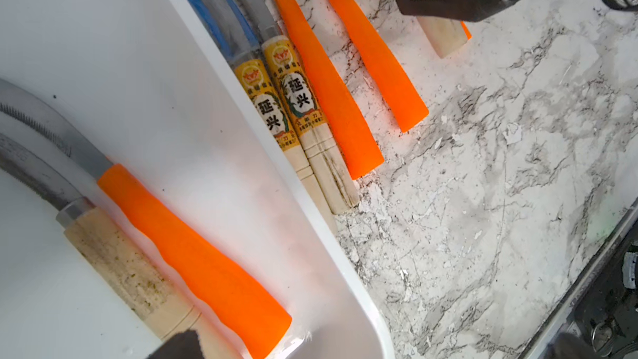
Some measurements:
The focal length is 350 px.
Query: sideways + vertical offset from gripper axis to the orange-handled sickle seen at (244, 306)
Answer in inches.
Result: 3.1 inches to the left, 4.0 inches down
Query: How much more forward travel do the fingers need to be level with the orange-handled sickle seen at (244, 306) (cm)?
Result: About 9.8 centimetres
